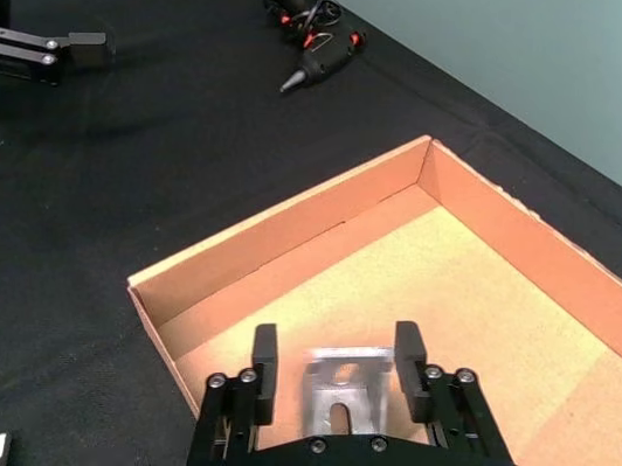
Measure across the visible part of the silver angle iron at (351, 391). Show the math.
True size ≈ 3.8 cm
Edges: (304, 391), (386, 391)
Size in pixels = 386 - 304 = 82 px
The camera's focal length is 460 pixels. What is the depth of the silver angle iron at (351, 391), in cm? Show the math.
Distance = focal length * true size / size in pixels = 460 * 3.8 / 82 = 21.3 cm
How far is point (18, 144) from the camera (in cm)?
31.9
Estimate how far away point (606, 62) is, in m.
0.56
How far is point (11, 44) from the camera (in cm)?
23.1
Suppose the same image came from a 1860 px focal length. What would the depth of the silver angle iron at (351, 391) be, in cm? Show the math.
Distance = focal length * true size / size in pixels = 1860 * 3.8 / 82 = 86.2 cm
